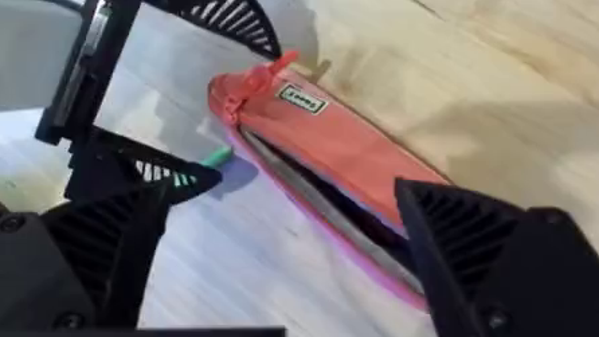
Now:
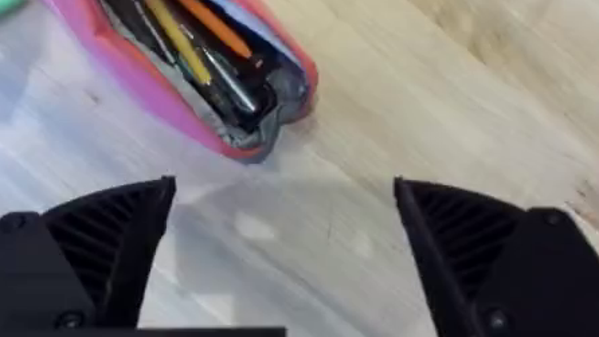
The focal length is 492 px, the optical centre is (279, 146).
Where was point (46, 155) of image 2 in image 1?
[260, 281]
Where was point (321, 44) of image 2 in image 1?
[509, 173]
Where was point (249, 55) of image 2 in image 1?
hidden
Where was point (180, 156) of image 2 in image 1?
[373, 284]
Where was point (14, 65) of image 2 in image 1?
[229, 207]
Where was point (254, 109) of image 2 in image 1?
hidden
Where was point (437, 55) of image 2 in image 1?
out of view
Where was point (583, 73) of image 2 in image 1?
out of view
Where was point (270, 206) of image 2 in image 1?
hidden
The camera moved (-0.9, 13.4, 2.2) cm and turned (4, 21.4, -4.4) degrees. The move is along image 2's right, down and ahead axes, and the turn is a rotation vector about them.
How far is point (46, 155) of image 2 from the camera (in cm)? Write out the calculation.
Match in image 1: (260, 281)
Lens distortion: small
With the camera's turn undone = (260, 281) rotated by (-4, -21.4, 4.4) degrees = (48, 324)
Shift in y = 324 - 155 = 169 px
Pixels from centre = 324 - 146 = 178 px
Depth = (focal length * move down - pixels from centre * move ahead) / shift = (492 * 13.4 - 178 * 2.2) / 169 = (6592.8 - 391.6) / 169 = 6201.2 / 169 = 36.7 cm
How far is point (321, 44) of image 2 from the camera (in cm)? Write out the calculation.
Match in image 1: (509, 173)
Lens distortion: small
With the camera's turn undone = (509, 173) rotated by (-4, -21.4, 4.4) degrees = (308, 213)
Shift in y = 213 - 44 = 169 px
Pixels from centre = 213 - 146 = 67 px
Depth = (focal length * move down - pixels from centre * move ahead) / shift = (492 * 13.4 - 67 * 2.2) / 169 = (6592.8 - 147.4) / 169 = 6445.4 / 169 = 38.1 cm
